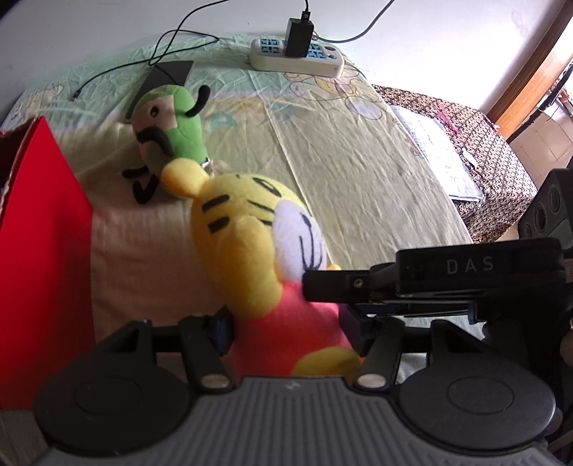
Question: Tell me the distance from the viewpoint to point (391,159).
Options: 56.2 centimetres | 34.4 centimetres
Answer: 34.4 centimetres

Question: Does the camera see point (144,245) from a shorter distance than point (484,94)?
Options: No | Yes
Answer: Yes

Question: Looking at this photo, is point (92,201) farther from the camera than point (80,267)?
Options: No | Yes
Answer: Yes

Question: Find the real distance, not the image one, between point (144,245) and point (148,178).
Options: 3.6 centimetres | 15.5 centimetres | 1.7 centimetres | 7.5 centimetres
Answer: 7.5 centimetres

